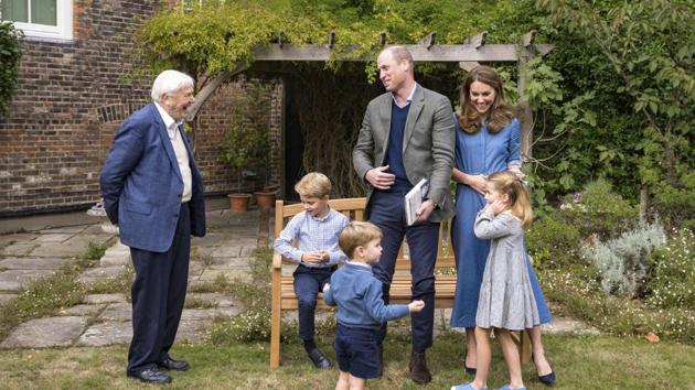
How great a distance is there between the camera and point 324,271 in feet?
16.1

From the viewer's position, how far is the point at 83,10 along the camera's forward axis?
37.4ft

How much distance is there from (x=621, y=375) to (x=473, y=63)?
4.98m

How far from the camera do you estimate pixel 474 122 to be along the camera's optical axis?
4605 millimetres

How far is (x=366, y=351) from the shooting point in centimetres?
396

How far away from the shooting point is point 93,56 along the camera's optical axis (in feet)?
38.0

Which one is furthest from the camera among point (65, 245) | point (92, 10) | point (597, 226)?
point (92, 10)

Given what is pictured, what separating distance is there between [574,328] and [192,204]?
9.23ft

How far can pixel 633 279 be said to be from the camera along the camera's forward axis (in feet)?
21.7

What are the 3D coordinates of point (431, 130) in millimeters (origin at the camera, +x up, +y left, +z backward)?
(353, -461, -4508)

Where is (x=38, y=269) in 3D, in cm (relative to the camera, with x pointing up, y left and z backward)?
(-73, 305, -812)

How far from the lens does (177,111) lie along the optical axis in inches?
179

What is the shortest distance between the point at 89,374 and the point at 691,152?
6828 millimetres

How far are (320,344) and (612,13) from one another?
5125 mm

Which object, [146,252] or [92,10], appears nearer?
[146,252]

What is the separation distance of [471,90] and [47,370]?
9.49 ft

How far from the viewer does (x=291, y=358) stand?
5.05 m

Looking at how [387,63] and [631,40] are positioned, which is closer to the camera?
[387,63]

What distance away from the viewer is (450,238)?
15.8 feet

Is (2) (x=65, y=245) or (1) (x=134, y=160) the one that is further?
(2) (x=65, y=245)

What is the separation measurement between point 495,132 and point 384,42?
181 inches

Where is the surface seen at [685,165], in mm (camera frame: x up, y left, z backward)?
(302, -3495, -8523)

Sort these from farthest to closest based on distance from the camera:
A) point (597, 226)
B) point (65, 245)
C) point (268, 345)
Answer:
point (65, 245), point (597, 226), point (268, 345)
